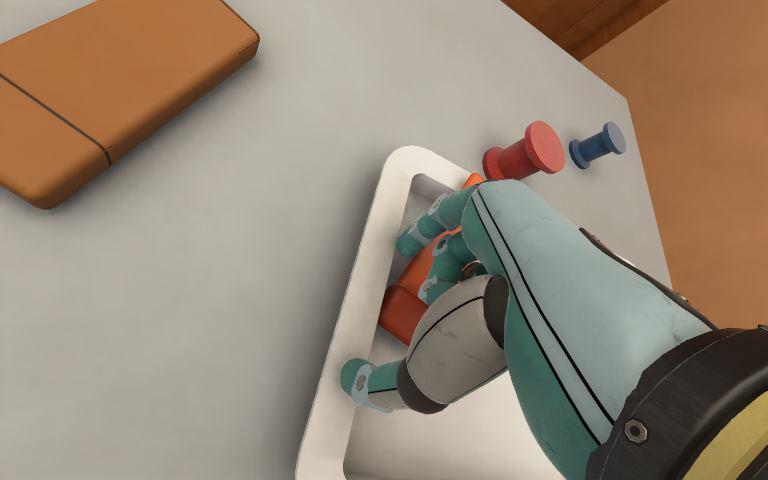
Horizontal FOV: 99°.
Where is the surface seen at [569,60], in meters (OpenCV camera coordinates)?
(0.298, -0.289, 0.533)

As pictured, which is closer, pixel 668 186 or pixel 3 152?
pixel 3 152

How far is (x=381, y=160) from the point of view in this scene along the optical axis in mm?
274

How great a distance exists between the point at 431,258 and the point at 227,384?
0.14 metres

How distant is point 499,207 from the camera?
0.12 m

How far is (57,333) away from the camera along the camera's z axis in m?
0.15

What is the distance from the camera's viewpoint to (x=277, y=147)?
0.23 meters

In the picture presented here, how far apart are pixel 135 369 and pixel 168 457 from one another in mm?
45

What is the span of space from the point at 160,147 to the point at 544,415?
0.22 m

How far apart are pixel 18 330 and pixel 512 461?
29.7 centimetres

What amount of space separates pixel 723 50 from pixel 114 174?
60.51 inches

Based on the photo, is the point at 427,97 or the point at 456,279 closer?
the point at 456,279

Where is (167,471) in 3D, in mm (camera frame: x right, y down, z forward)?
(-102, 109, 157)

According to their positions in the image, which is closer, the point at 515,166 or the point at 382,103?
the point at 382,103

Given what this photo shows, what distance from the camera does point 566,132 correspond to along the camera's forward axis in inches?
18.24

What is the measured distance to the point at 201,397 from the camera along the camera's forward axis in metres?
0.17

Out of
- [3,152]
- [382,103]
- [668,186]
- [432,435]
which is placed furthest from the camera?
[668,186]

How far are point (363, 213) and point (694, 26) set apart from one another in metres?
1.49

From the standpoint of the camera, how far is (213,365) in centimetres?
17.7

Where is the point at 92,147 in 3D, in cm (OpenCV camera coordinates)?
(-13.7, -4.3, 15.5)

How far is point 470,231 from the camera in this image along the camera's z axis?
4.83 inches

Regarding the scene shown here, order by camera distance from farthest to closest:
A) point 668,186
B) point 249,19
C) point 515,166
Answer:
point 668,186
point 515,166
point 249,19

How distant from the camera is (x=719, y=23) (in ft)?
3.37
